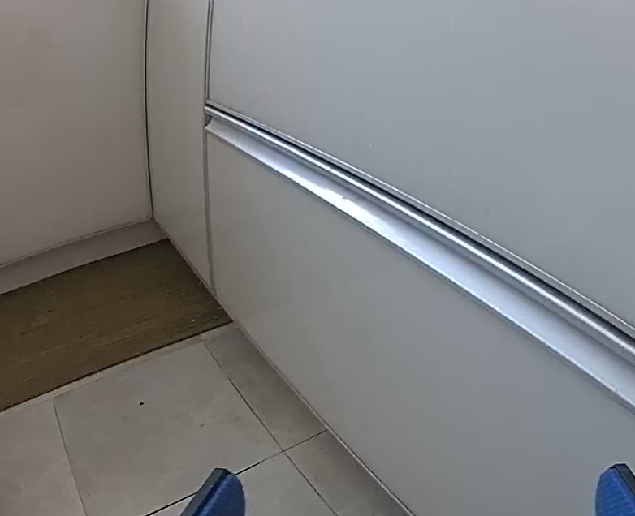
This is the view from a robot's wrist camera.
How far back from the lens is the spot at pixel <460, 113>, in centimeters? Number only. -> 31.3
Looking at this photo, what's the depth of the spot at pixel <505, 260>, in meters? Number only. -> 0.308
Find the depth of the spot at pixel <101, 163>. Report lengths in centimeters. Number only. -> 100.8
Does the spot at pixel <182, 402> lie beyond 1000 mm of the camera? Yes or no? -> no
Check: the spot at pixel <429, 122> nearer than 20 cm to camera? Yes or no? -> no
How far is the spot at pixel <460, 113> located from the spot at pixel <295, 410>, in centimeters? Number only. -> 55.3
